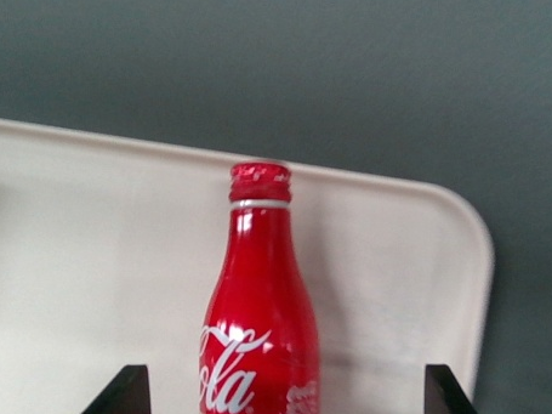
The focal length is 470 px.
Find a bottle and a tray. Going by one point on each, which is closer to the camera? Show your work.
Bottle: at (262, 322), depth ≈ 18.9 cm
Tray: at (64, 261), depth ≈ 26.6 cm
Compare the depths: 18.9 < 26.6
Closer to the camera: bottle
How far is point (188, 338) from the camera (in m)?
0.246
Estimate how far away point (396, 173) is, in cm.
23.9
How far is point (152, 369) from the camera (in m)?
0.247
